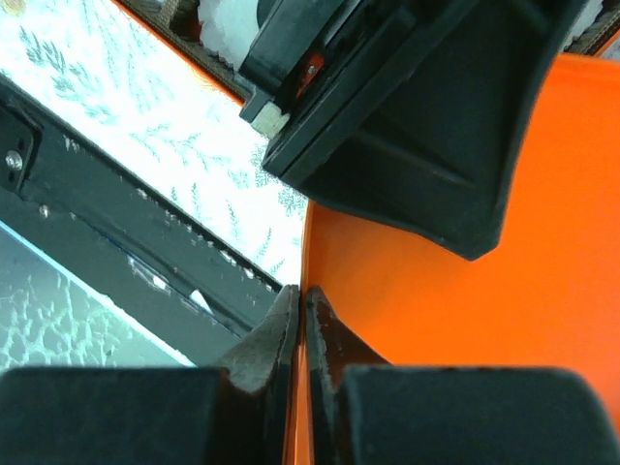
nearest to cam (point <462, 164>|point <74, 205>): point <462, 164>
sensor-to-point <219, 124> distance (centimeters): 32
3D distance between point <219, 124> and point <50, 132> (centimeters): 16
distance from camera to point <518, 239> (centimeters): 16
farther-by point <50, 132> vs point <506, 97> (centimeters): 26
point <243, 325> depth value (centimeters): 37
straight-line distance point <518, 239> to point <243, 325> (centimeters): 26
spatial distance point <462, 164> to point <74, 205> (centimeters): 36
